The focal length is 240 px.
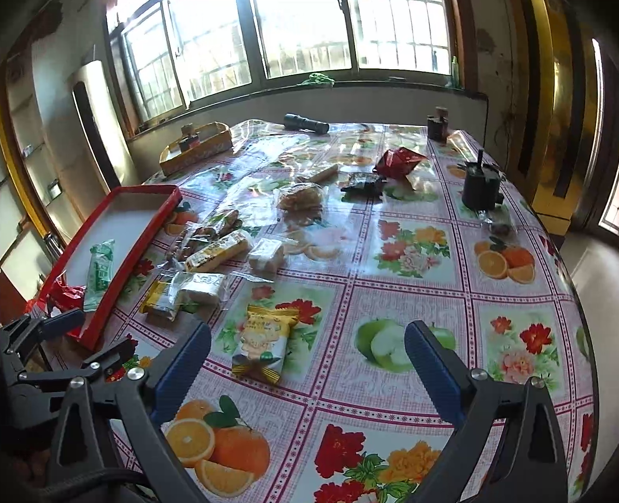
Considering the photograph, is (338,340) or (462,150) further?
(462,150)

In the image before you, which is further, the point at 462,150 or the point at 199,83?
the point at 199,83

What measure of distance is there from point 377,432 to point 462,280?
169 mm

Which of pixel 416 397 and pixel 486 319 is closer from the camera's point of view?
pixel 416 397

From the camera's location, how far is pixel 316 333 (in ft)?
0.66

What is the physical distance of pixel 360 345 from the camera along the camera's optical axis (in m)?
0.18

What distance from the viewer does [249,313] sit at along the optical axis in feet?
0.70

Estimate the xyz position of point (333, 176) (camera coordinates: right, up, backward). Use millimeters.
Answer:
(43, 131, -409)

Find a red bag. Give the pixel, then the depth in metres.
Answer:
(396, 160), 0.350 metres

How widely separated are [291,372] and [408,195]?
294 millimetres

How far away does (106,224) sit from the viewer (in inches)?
13.30

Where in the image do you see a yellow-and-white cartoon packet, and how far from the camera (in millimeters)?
(262,343), 182 millimeters

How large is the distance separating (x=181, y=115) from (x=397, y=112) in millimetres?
1463

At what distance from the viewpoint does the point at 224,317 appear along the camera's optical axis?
224 millimetres

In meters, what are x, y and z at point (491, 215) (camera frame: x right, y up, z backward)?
(0.247, 0.050, -0.258)

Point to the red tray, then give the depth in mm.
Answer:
(124, 217), 347 mm

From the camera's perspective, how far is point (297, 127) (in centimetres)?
66.4

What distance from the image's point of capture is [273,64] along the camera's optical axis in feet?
3.96

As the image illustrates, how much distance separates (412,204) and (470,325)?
19.7 centimetres

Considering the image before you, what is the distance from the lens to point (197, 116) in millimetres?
1358
